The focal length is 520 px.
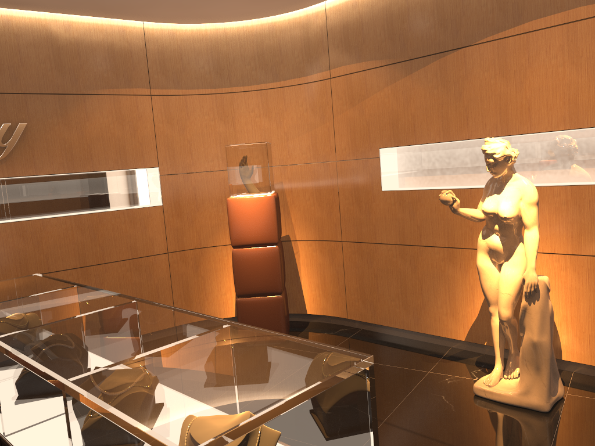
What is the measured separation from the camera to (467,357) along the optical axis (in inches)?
175

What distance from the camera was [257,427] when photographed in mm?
1096

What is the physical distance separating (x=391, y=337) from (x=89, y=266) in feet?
10.0

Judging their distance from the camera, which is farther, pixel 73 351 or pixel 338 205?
pixel 338 205

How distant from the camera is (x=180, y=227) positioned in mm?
5593

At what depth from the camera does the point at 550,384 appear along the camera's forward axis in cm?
342

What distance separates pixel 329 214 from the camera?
5.43 meters

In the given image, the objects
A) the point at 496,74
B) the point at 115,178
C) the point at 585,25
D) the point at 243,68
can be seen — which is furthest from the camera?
the point at 243,68

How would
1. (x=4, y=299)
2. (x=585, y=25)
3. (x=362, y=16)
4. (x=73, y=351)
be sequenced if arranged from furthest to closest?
(x=362, y=16) → (x=585, y=25) → (x=4, y=299) → (x=73, y=351)

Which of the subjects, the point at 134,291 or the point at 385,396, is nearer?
the point at 385,396

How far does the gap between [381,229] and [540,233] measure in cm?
148

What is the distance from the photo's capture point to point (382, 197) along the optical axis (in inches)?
194

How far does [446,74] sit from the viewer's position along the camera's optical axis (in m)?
4.32

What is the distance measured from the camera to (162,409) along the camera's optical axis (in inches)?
45.9

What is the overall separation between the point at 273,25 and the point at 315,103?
0.96 meters

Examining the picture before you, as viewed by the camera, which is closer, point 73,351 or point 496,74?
point 73,351

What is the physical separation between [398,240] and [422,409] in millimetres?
1719

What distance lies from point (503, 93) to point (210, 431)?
3.75 meters

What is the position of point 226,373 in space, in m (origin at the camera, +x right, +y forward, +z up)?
(-0.18, 1.34, -0.39)

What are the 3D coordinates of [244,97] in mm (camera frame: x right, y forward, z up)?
(-572, 5608, 1369)

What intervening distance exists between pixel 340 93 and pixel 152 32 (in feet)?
6.73

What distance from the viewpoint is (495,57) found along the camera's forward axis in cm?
402

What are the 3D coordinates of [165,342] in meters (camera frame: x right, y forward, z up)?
(-0.42, 1.64, -0.38)
